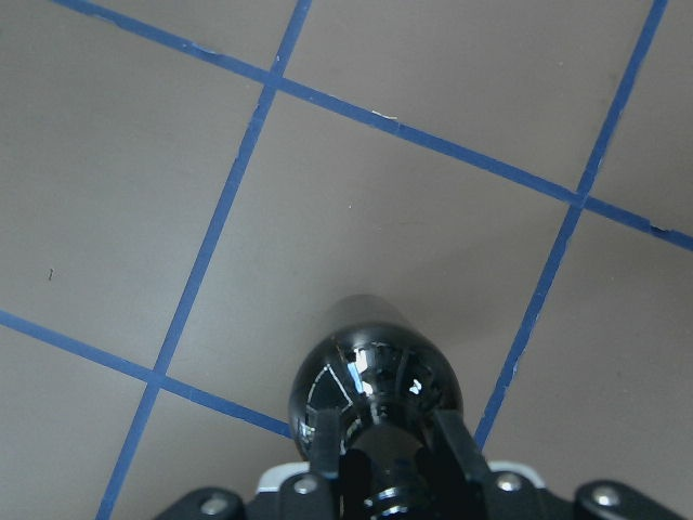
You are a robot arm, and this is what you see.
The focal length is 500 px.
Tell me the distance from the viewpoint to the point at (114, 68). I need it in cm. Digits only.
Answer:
36.9
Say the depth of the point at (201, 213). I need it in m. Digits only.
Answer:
0.371
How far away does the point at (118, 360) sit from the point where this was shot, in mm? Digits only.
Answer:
375
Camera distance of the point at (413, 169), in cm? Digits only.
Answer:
36.7
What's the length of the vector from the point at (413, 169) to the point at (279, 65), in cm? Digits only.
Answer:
12.4
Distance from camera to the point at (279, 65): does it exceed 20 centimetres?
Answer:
yes
